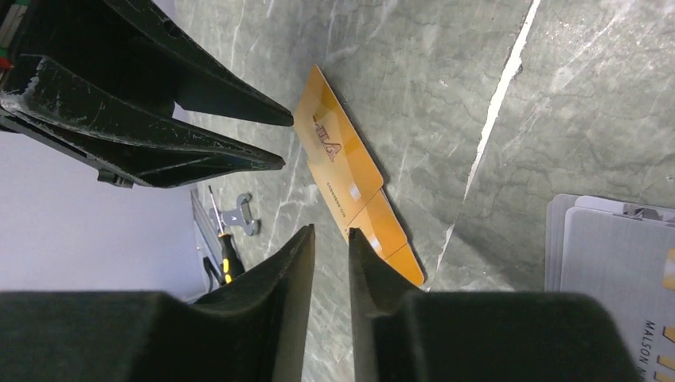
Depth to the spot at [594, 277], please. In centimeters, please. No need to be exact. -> The camera is 10 cm from the spot at [594, 277].
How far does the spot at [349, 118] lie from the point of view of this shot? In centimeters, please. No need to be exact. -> Around 19 cm.
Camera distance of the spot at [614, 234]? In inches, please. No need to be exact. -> The spot at [614, 234] sits about 4 in away.
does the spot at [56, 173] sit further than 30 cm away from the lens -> yes
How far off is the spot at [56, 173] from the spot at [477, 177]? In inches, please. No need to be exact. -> It comes to 25 in.
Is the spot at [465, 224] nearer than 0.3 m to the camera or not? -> yes
